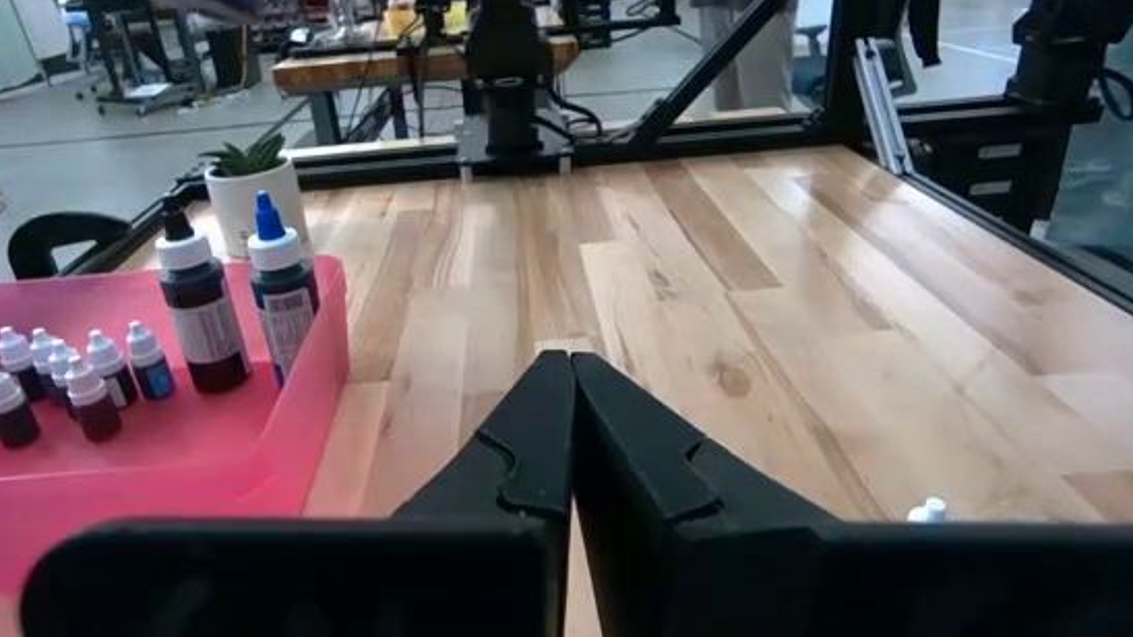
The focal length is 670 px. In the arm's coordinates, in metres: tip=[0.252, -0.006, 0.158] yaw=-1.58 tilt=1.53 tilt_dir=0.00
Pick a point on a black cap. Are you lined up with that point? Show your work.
Black cap: pixel (176, 224)
Spot straight below the gripper: below the image
Offset right in the image: about -0.212 m
Offset up in the image: about 0.269 m
Image right, in the arm's axes = (cos(yaw), sin(yaw)) = (cos(-1.58), sin(-1.58)) = (-0.009, -1.000)
Image up, in the arm's axes = (-sin(yaw), cos(yaw)) = (1.000, -0.009)
Move = offset right * image right + offset up * image up = -0.212 * (-0.009, -1.000) + 0.269 * (1.000, -0.009) = (0.271, 0.210) m
Goal = tip + move = (0.252, -0.006) + (0.271, 0.210) = (0.523, 0.204) m
Length of the move = sqrt(0.271^2 + 0.210^2) = 0.343 m
Lined up (within 0.02 m)? 0.343 >= 0.02, so no
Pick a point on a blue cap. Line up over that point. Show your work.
Blue cap: pixel (269, 220)
Spot straight below the gripper: below the image
Offset right in the image: about -0.154 m
Offset up in the image: about 0.260 m
Image right, in the arm's axes = (cos(yaw), sin(yaw)) = (cos(-1.58), sin(-1.58)) = (-0.009, -1.000)
Image up, in the arm's axes = (-sin(yaw), cos(yaw)) = (1.000, -0.009)
Move = offset right * image right + offset up * image up = -0.154 * (-0.009, -1.000) + 0.260 * (1.000, -0.009) = (0.261, 0.152) m
Goal = tip + move = (0.252, -0.006) + (0.261, 0.152) = (0.513, 0.146) m
Length of the move = sqrt(0.261^2 + 0.152^2) = 0.302 m
Already lined up (within 0.02 m)? 0.302 >= 0.02, so no
